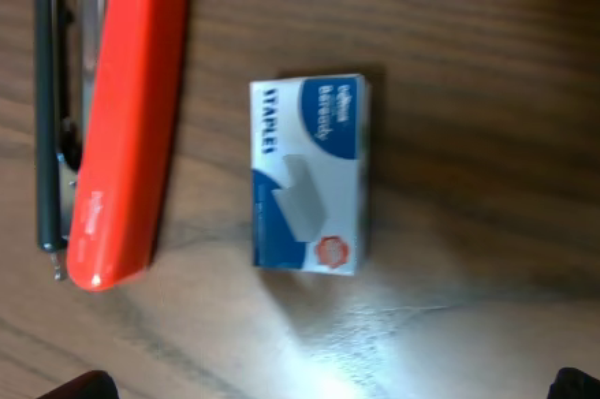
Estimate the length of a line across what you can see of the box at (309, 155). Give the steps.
Physical span: about 5.0 cm
Endpoints: (309, 78), (309, 271)
Apparent span = 271 - 78 = 193 px
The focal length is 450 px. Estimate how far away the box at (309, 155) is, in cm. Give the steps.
Distance from the camera = focal length * physical span / apparent span = 450 * 5.0 / 193 = 11.7 cm
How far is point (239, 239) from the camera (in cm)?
14.1
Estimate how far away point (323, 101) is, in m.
0.113
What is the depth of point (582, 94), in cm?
11.2
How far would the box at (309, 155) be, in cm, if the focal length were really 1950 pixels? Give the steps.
Distance from the camera = focal length * physical span / apparent span = 1950 * 5.0 / 193 = 50.5 cm
